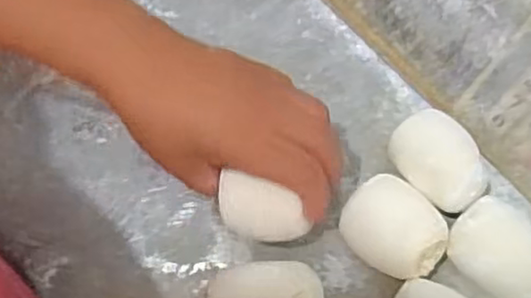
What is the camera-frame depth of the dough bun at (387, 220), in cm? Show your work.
Edge pixels: (352, 194), (437, 265)
True size parallel to the image plane ≈ 6.7 cm
Size in pixels = √((437 - 352)² + (265 - 194)²) = 111 px
Focal length ≈ 660 px
Depth = focal length × true size / size in pixels = 660 × 6.7 / 111 = 39.8 cm
